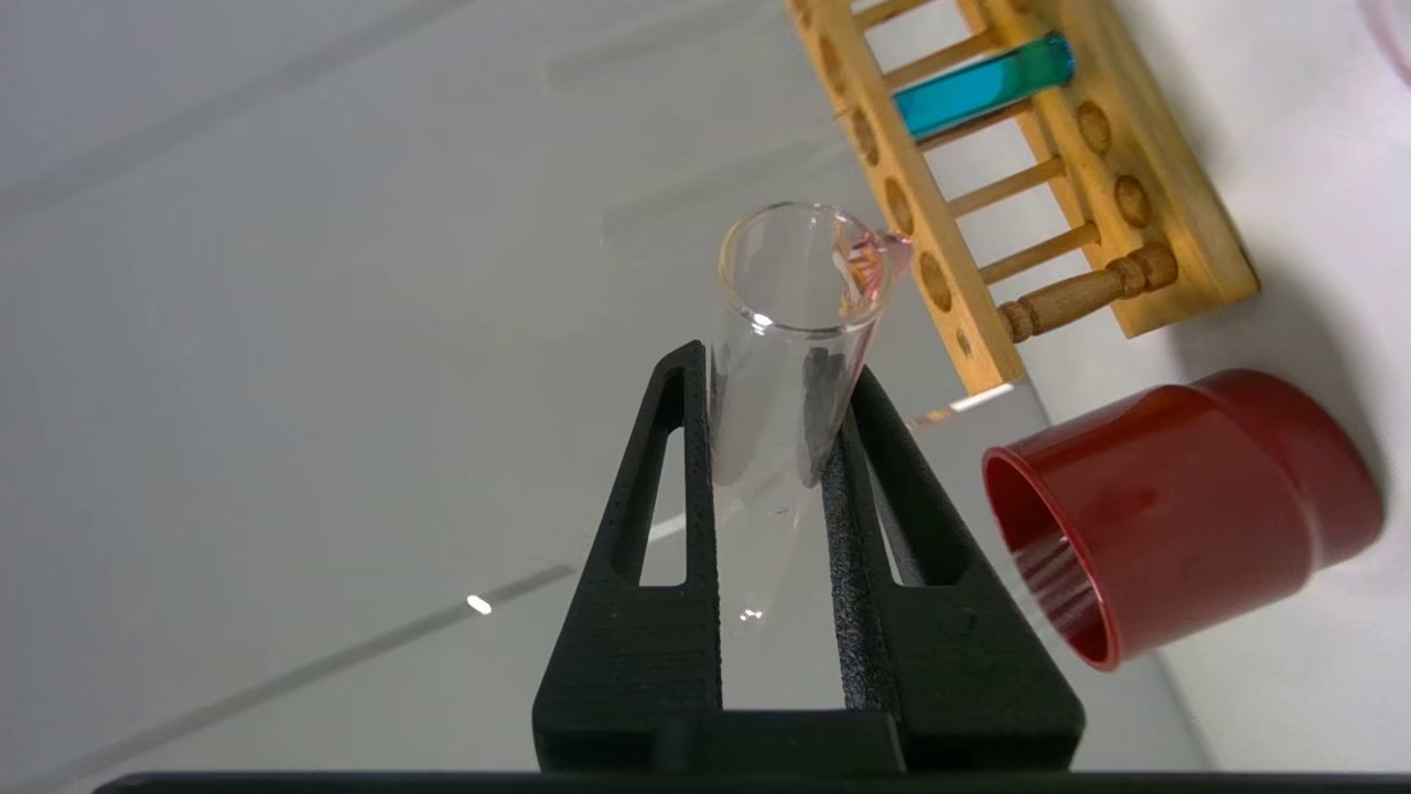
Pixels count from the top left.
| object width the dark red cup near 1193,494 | 2.9 in |
